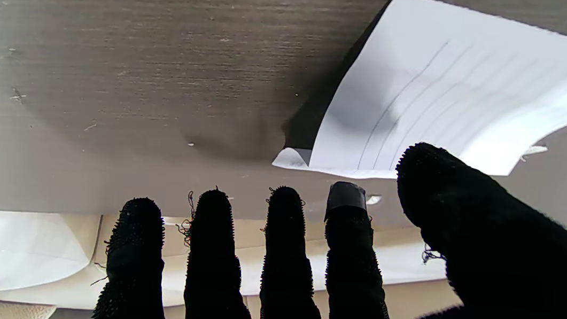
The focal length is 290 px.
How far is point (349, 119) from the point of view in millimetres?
115

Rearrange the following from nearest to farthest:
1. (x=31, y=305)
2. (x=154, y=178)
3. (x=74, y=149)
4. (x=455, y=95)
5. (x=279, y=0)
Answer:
(x=279, y=0) → (x=455, y=95) → (x=74, y=149) → (x=154, y=178) → (x=31, y=305)

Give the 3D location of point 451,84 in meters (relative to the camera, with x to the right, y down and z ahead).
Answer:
(0.056, -0.025, 0.097)

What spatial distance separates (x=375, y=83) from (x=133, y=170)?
182 mm

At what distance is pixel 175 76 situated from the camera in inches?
4.03

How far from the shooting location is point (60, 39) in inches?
3.39

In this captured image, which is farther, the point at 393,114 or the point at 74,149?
the point at 74,149

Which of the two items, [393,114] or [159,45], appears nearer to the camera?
[159,45]

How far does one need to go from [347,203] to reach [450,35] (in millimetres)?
63

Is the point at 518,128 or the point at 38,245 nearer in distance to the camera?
the point at 518,128

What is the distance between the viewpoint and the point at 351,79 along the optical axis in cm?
9.8

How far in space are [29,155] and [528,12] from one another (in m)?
0.254

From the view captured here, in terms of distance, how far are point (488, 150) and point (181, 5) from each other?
0.462 feet

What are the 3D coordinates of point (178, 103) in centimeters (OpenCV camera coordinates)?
(-4.3, -2.3, 12.0)

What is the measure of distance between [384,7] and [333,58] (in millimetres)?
22

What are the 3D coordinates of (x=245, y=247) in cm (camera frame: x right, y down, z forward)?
(-6.3, 14.5, 48.5)

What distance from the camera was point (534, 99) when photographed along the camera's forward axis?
0.339ft

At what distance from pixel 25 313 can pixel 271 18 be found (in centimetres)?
58.6

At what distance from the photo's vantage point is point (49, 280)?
438 millimetres

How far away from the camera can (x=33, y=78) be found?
10.6 cm

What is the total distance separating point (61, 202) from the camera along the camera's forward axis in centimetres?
33.8

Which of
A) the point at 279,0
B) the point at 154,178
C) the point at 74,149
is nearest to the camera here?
the point at 279,0

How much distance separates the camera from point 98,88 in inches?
4.39
